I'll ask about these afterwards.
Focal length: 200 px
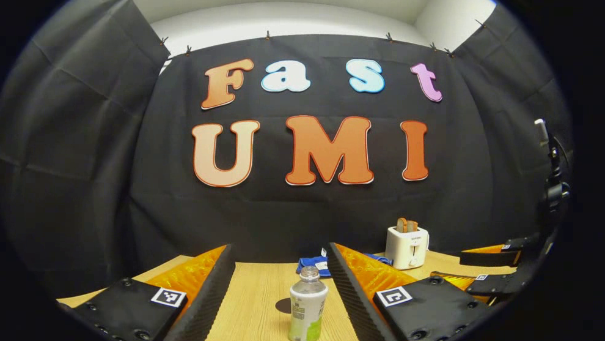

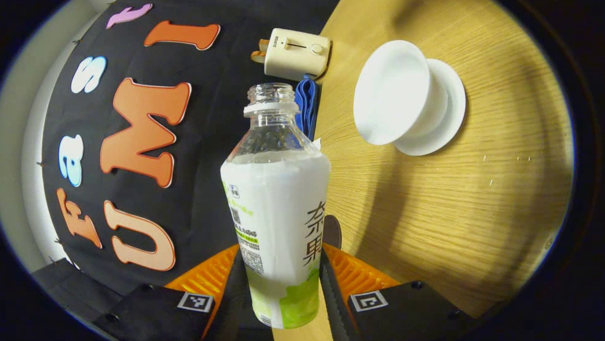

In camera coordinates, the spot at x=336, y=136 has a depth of 14 inches.
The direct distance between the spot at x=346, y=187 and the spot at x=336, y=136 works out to 5 inches.
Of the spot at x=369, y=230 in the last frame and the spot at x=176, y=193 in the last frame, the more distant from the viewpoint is the spot at x=176, y=193 in the last frame.
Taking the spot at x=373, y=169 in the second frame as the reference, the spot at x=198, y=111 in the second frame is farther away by 12 inches.
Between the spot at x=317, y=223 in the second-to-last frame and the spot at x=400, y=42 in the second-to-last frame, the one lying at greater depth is the spot at x=400, y=42 in the second-to-last frame.
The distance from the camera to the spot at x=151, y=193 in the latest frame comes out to 19 inches.
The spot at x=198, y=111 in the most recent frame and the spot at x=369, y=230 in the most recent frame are 23 inches apart.
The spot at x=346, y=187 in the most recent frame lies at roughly 11 inches from the camera.
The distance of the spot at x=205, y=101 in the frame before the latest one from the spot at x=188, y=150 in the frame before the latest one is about 13 inches.
